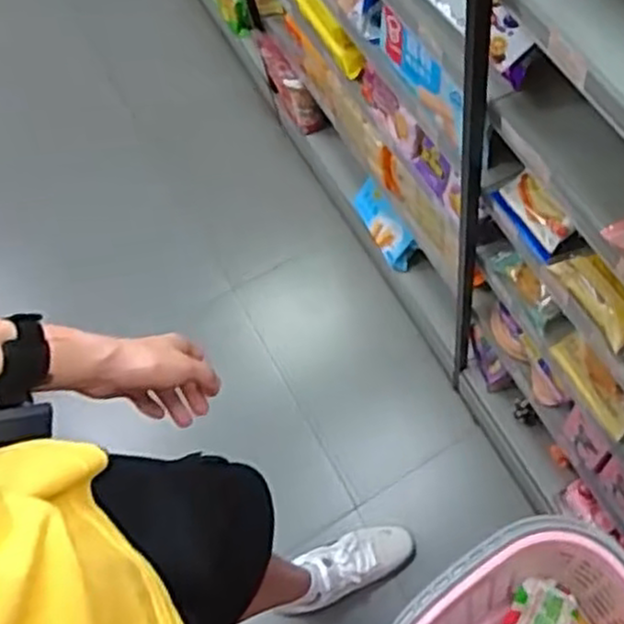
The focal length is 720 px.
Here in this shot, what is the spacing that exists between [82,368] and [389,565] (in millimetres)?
979

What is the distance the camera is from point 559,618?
2.936 feet

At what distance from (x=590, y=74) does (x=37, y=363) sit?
1.716 feet

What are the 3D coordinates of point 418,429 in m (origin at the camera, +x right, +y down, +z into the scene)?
(0.354, 0.368, 2.317)

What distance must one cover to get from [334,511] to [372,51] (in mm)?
1566

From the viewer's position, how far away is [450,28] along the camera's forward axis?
83.8cm

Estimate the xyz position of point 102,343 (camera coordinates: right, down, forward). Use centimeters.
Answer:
(-16.9, 2.3, 69.0)

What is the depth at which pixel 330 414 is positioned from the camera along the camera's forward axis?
8.298 ft

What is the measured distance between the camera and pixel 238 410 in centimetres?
263.1

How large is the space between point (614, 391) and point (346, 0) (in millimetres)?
745

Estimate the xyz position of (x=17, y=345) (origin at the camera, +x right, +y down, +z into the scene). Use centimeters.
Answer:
(-22.4, 2.2, 65.9)

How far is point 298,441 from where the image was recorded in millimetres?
2508

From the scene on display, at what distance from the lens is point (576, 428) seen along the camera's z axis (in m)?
1.12

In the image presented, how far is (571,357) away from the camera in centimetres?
99.6

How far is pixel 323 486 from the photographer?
2390 millimetres

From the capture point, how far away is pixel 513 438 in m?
1.48
